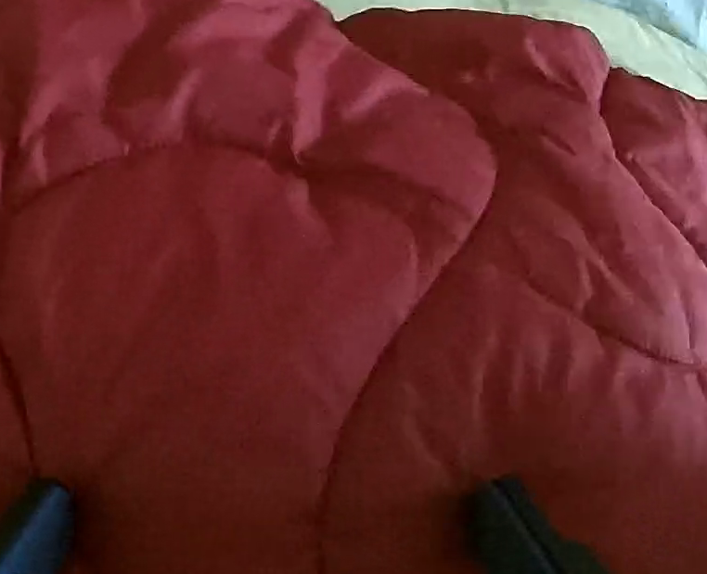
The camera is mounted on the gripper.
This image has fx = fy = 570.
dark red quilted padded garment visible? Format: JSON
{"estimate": true}
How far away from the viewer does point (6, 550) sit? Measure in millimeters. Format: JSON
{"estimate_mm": 73}
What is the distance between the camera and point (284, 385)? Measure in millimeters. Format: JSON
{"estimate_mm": 117}
